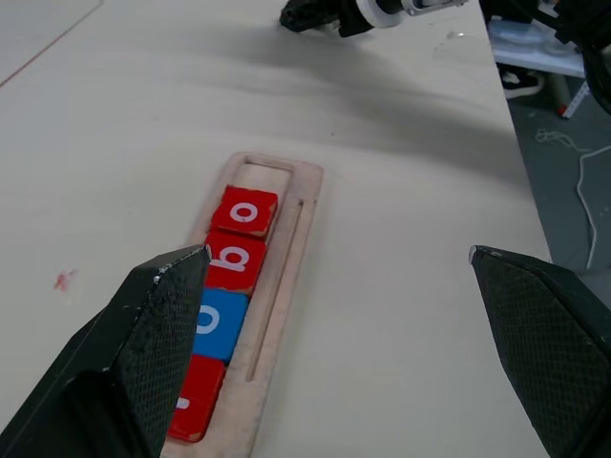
[INFO] the spot at (310,313) vs the spot at (526,187) nearer: the spot at (310,313)
[INFO] the spot at (159,218) observed depth: 20.2 cm
[INFO] the spot at (292,265) vs the spot at (539,283) closest: the spot at (539,283)
[INFO] the spot at (247,409) to the spot at (159,218) dist: 11.0 cm
[INFO] closest to lens, the spot at (160,202) or the spot at (247,409): the spot at (247,409)
